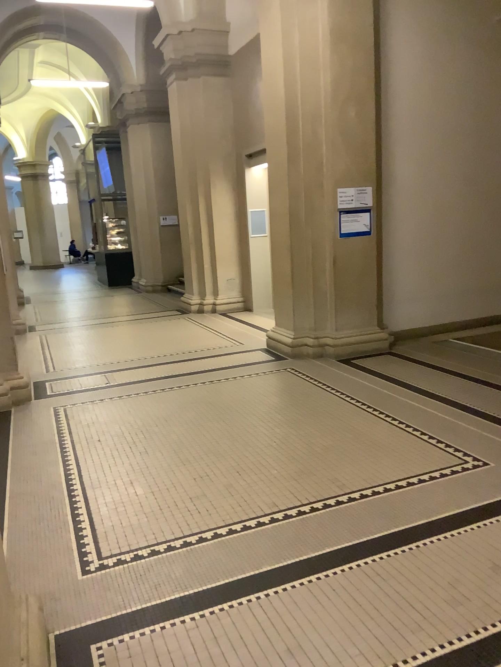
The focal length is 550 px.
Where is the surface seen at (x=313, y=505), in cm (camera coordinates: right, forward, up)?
(34, 295, -96)

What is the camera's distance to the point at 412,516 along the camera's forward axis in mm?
2795

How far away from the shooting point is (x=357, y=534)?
2660 millimetres

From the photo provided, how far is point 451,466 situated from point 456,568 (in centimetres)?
100

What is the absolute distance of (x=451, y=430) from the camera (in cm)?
385

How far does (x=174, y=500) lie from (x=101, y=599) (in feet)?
2.74

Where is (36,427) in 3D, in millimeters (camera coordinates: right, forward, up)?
(-1672, 4355, -796)

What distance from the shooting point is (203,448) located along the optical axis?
381 centimetres

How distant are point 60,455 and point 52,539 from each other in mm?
1091

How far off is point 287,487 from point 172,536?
77cm

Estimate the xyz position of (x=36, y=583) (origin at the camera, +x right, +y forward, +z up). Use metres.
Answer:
(-0.92, 2.39, -1.11)

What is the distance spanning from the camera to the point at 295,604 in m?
2.20

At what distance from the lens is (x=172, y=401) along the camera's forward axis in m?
4.84

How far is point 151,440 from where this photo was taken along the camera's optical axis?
13.1 feet

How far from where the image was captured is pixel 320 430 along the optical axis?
4.02m

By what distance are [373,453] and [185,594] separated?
1.68m

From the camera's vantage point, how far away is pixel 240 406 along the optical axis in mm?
4617
